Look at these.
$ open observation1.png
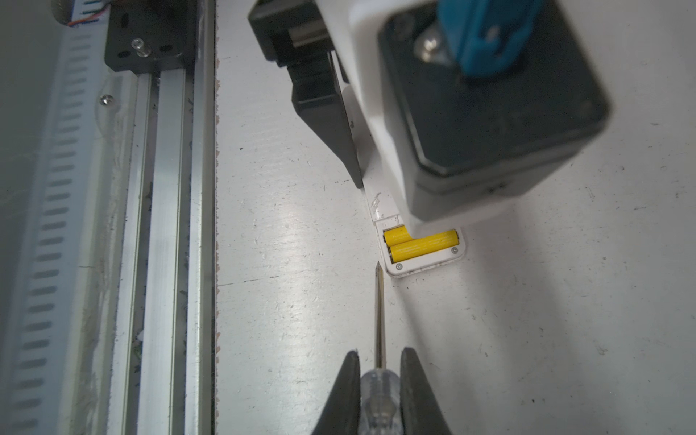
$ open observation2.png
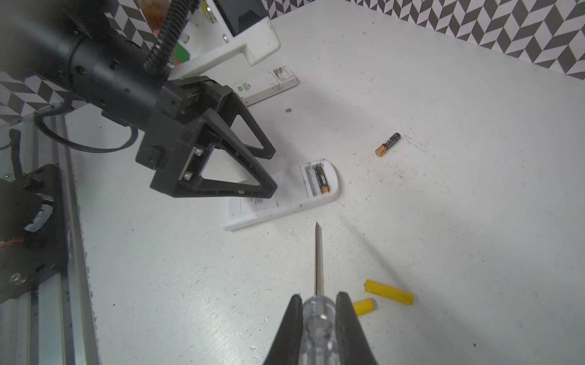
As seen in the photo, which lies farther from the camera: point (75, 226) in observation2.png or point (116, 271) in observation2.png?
point (75, 226) in observation2.png
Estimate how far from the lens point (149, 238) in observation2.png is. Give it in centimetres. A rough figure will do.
about 25 centimetres
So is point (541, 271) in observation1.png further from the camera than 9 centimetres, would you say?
yep
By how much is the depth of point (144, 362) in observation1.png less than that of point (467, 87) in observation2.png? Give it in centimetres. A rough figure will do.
18 centimetres
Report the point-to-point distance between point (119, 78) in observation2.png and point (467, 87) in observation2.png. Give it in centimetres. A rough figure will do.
about 45 centimetres
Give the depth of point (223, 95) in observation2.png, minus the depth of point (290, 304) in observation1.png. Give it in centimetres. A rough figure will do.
3 centimetres
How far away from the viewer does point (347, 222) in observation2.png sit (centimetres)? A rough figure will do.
about 23 centimetres
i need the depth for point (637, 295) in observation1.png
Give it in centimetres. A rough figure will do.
about 16 centimetres
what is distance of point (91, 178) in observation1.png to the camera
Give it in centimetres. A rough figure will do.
about 19 centimetres
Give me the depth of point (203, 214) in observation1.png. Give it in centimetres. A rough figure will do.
about 18 centimetres
